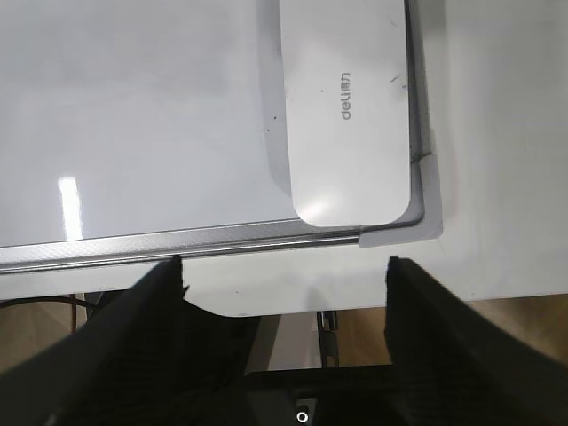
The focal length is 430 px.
<question>Tell me which of point x=357, y=18 and the blackboard at x=134, y=106 sits nearer to the lens.</question>
<answer>point x=357, y=18</answer>
<question>Tell me which of point x=296, y=196 and point x=31, y=94 sits nearer to the lens.</question>
<answer>point x=296, y=196</answer>
<question>Tell me which of the eraser at x=348, y=110 and point x=29, y=262 sits nearer to the lens.</question>
<answer>the eraser at x=348, y=110</answer>
<question>Tell me which of point x=335, y=287 and point x=387, y=212 sits nearer to the lens.</question>
<answer>point x=387, y=212</answer>
<question>Length of the straight line joining the blackboard at x=134, y=106 and the eraser at x=348, y=110?</question>
<answer>13.0 cm</answer>
<question>Find the depth of point x=164, y=81.</question>
<answer>25.7 cm</answer>
